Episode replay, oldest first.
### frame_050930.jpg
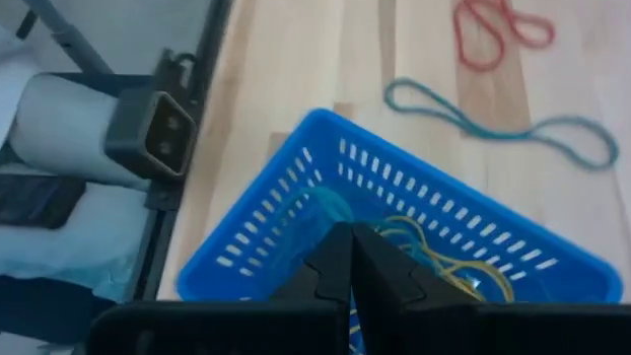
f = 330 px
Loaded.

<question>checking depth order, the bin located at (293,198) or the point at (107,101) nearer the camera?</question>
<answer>bin located at (293,198)</answer>
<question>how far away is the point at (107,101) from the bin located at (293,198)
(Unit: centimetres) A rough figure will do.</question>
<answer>50</answer>
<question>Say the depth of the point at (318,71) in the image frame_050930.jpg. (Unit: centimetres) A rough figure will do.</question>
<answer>25</answer>
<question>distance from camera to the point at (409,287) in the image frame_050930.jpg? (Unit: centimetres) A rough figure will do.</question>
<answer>6</answer>
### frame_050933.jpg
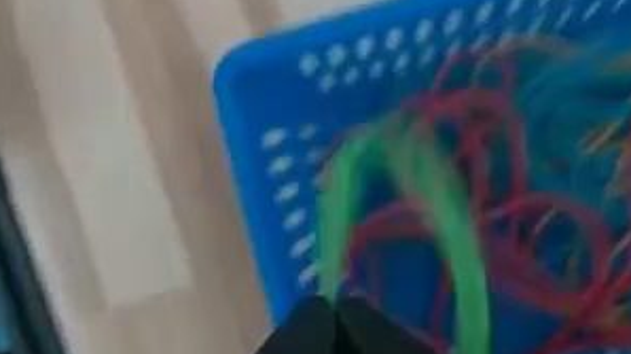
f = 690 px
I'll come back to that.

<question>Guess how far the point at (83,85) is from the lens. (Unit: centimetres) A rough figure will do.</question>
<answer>22</answer>
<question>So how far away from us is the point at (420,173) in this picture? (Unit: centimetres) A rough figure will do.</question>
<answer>18</answer>
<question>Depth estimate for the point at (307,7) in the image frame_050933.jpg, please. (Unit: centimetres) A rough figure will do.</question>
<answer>21</answer>
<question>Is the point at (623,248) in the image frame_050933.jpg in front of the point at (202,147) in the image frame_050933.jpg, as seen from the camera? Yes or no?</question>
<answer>yes</answer>
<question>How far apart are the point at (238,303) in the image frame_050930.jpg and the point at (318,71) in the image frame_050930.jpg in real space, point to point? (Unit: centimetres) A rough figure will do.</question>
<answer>24</answer>
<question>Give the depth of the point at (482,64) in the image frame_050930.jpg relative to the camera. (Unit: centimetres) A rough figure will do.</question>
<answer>24</answer>
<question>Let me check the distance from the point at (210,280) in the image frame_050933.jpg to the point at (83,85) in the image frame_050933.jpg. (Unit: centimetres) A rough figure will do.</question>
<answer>8</answer>
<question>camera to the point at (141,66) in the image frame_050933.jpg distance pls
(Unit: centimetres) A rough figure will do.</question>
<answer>22</answer>
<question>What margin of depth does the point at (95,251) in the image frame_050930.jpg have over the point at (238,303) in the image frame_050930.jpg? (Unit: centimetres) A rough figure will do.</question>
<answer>38</answer>
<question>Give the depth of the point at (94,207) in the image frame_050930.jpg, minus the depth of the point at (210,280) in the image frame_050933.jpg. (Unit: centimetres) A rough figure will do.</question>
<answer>20</answer>
